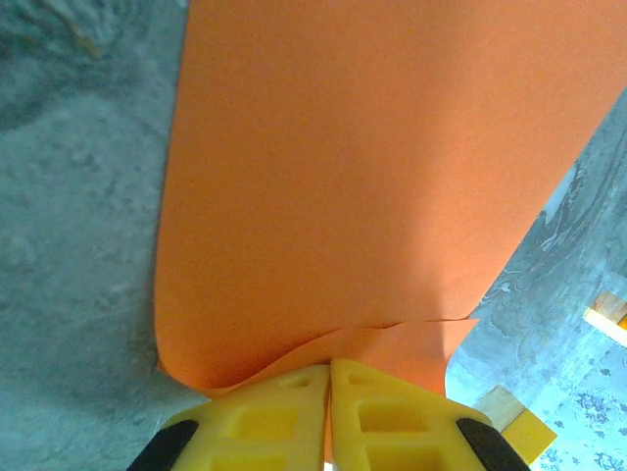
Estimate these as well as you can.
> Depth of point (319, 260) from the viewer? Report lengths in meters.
0.069 m
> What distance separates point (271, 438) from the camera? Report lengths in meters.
0.067 m
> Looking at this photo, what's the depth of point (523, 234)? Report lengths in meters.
0.116 m
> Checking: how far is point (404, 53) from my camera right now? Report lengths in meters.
0.055 m
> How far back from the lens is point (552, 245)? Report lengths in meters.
0.143 m
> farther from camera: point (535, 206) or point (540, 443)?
point (540, 443)
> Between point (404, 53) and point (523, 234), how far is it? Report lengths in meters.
0.083 m
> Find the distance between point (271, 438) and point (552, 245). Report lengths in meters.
0.126 m
